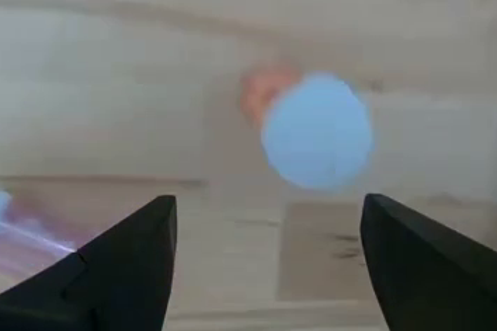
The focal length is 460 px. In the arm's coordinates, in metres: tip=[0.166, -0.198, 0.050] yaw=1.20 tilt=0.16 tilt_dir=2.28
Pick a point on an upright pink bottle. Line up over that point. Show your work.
Upright pink bottle: at (315, 131)
Going straight down, the gripper lands at: (243, 151)
Error right in the picture ≈ 0.009 m
Error up in the picture ≈ 0.020 m
Picture right, in the arm's axes = (cos(yaw), sin(yaw)) = (cos(1.20), sin(1.20)) = (0.362, 0.932)
Picture up, in the arm's axes = (-sin(yaw), cos(yaw)) = (-0.932, 0.362)
Move = error right × picture right + error up × picture up = 0.009 × (0.362, 0.932) + 0.020 × (-0.932, 0.362) = (-0.015, 0.016) m
New position = tip + move = (0.166, -0.198) + (-0.015, 0.016) = (0.151, -0.182) m
Distance to move = √((-0.015)² + 0.016²) = 0.022 m
Lined up before the move (within 0.02 m)? 0.022 ≥ 0.02, so no
